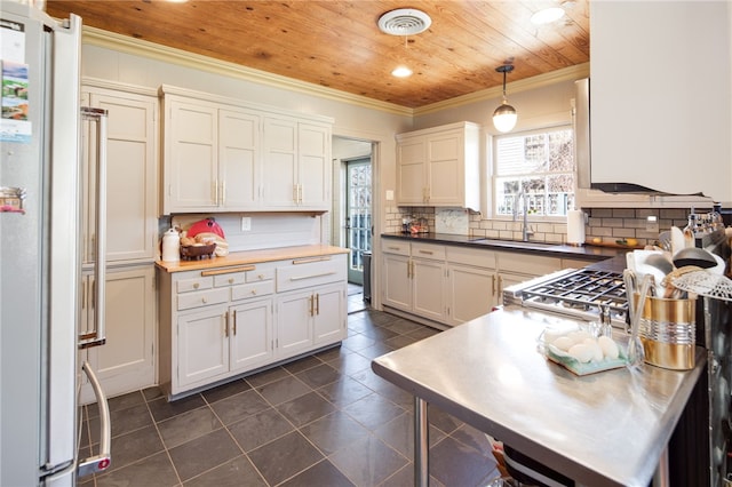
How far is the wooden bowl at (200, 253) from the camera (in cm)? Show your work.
Edges: (180, 253), (214, 251)
Physical size ≈ 26.2 cm
Apparent size = √((214 - 180)² + (253 - 251)²) = 34 px
Focal length ≈ 360 px
Distance = focal length × physical size / apparent size = 360 × 26.2 / 34 = 277.4 cm
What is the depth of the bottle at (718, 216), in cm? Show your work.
Edges: (715, 201), (719, 228)
Physical size ≈ 10.5 cm
Apparent size = √((719 - 715)² + (228 - 201)²) = 27 px
Distance = focal length × physical size / apparent size = 360 × 10.5 / 27 = 140.0 cm
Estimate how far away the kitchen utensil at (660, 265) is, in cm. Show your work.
Edges: (647, 257), (672, 271)
Physical size ≈ 8.9 cm
Apparent size = √((672 - 647)² + (271 - 257)²) = 29 px
Distance = focal length × physical size / apparent size = 360 × 8.9 / 29 = 110.5 cm
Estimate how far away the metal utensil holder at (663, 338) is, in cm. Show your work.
Edges: (667, 298), (667, 369)
Physical size ≈ 18.6 cm
Apparent size = 369 - 298 = 71 px
Distance = focal length × physical size / apparent size = 360 × 18.6 / 71 = 94.3 cm
